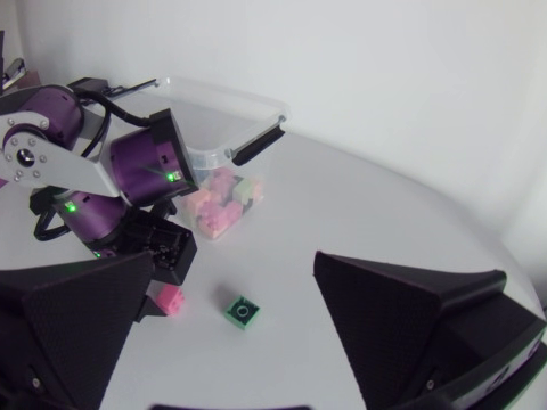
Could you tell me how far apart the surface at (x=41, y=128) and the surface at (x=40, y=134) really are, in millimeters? 5 mm
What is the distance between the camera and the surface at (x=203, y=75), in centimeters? 69.4 cm
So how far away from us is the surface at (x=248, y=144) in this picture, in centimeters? 28.8 cm
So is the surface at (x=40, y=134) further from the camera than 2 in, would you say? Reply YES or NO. YES
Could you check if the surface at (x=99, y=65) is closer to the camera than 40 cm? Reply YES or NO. NO
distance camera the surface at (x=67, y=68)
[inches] 39.8 in
